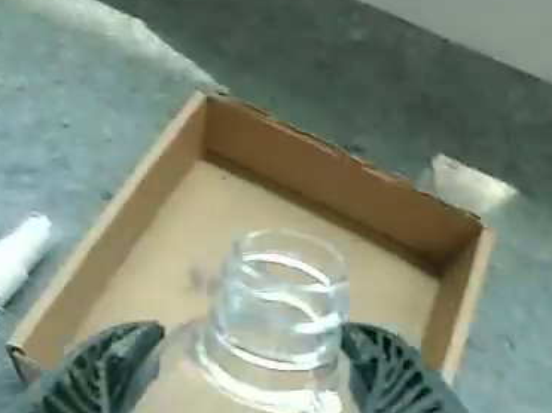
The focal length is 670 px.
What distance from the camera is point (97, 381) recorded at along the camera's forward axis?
0.102 m

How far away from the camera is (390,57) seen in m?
0.417

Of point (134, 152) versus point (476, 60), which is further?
point (476, 60)

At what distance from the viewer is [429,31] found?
436mm

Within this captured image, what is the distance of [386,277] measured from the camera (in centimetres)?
32.8

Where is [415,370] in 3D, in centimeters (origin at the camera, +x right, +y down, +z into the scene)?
(2.1, 2.5, 10.2)

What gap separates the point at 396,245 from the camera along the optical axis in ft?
1.111

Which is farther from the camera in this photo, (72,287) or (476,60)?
(476,60)

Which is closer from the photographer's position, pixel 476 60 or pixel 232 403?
pixel 232 403

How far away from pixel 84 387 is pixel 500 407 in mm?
250

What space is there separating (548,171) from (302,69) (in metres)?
0.154

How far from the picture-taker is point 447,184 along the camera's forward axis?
370 millimetres

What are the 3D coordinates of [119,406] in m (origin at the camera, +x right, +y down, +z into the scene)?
(-0.024, 0.031, 0.104)

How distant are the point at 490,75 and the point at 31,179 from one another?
28.0cm

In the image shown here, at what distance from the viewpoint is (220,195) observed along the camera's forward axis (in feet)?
1.115

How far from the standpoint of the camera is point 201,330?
114 mm

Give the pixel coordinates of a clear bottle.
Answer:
(277, 315)

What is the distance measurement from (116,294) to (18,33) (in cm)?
17.3
